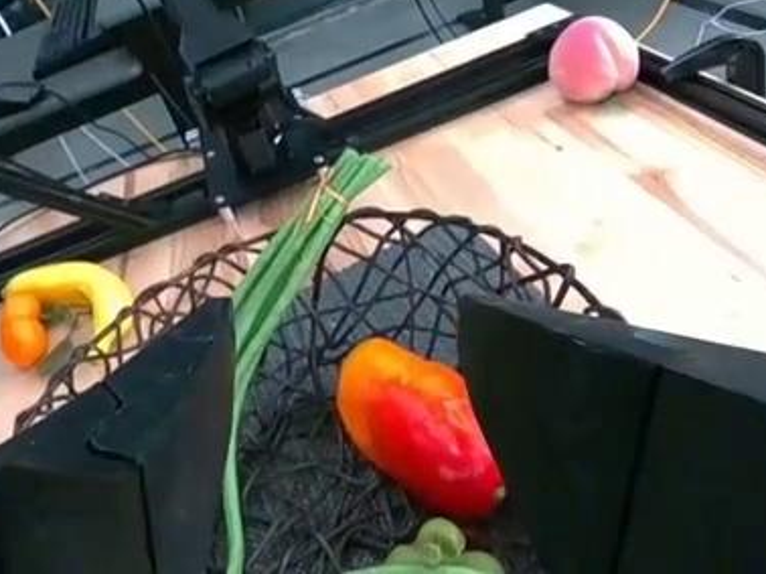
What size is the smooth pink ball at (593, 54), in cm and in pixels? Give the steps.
Physical span ≈ 7.8 cm
Opposite edges: (593, 17), (593, 102)
Span in pixels = 102 - 17 = 85 px
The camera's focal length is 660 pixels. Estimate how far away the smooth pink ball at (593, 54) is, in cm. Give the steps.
Distance = focal length × physical span / span in pixels = 660 × 7.8 / 85 = 60.6 cm
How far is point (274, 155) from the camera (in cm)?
66.5
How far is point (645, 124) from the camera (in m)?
0.57
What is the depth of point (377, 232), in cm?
56.7
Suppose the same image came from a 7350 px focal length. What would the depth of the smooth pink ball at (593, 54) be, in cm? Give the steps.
Distance = focal length × physical span / span in pixels = 7350 × 7.8 / 85 = 674.5 cm
